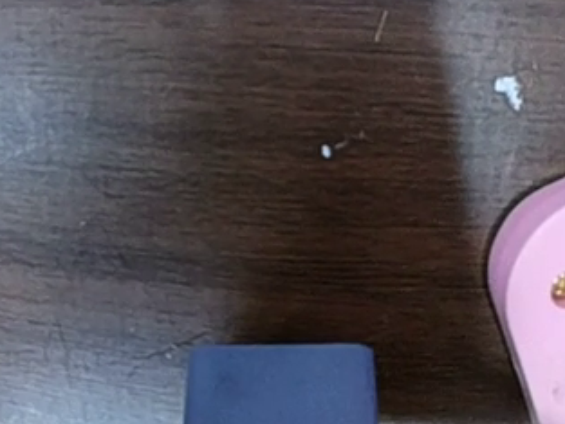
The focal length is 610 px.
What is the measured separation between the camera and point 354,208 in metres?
0.10

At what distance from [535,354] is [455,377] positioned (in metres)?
0.02

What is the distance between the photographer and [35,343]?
115 mm

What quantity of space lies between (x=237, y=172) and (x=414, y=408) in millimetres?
54

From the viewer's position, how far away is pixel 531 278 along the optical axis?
0.09 m

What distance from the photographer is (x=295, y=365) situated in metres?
0.09

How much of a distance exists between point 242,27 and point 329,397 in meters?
0.06

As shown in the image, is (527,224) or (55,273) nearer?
(527,224)

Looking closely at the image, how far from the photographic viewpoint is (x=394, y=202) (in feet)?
0.33

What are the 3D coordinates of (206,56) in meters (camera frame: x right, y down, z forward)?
(-0.013, -0.026, 0.101)

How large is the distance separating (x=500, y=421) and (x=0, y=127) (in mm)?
110

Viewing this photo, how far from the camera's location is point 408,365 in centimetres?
10.6

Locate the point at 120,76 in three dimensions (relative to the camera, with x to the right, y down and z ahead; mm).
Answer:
(-29, -24, 103)

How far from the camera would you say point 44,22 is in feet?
0.34

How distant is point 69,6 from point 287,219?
5.5 centimetres

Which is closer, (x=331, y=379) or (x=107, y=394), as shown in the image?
(x=331, y=379)

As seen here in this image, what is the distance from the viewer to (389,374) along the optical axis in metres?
0.11

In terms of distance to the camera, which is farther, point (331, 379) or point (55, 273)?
point (55, 273)

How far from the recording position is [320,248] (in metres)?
0.10

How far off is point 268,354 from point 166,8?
60mm

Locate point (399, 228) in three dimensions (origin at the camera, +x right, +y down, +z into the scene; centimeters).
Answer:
(2.0, 0.3, 10.2)
